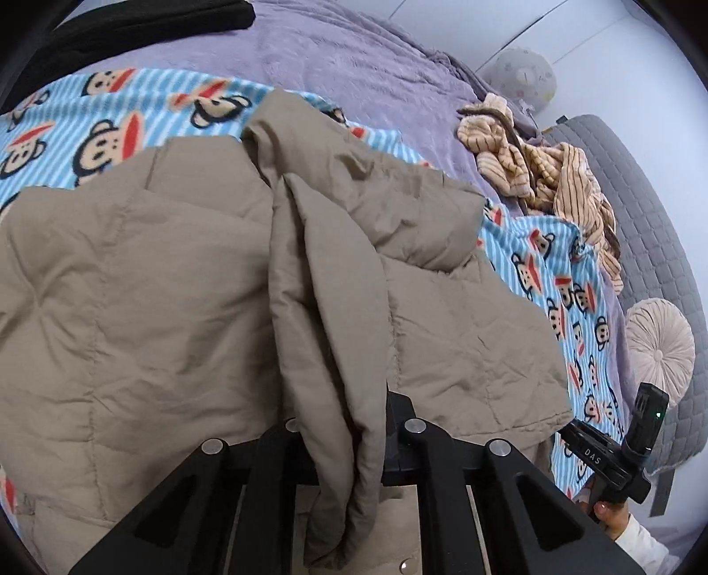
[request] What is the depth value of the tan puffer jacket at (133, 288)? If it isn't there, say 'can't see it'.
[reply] roughly 9.2cm
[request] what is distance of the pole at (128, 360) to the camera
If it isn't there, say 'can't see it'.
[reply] can't see it
